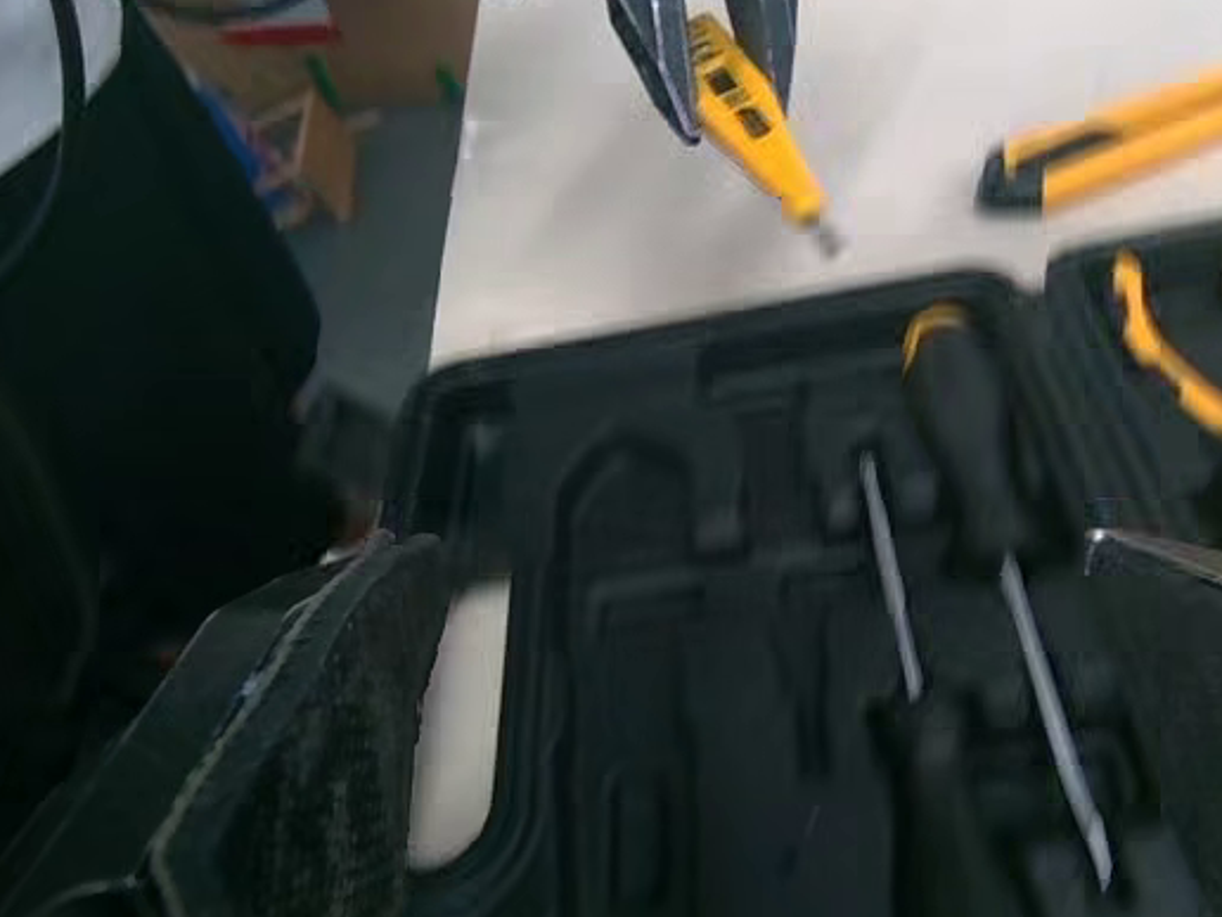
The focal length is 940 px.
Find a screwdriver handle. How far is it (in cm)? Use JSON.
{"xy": [955, 392], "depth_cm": 24.8}
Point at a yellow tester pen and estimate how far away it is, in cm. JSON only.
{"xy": [740, 112], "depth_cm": 25.7}
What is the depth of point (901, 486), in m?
0.243
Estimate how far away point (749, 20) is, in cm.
26.9
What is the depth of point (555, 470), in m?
0.270
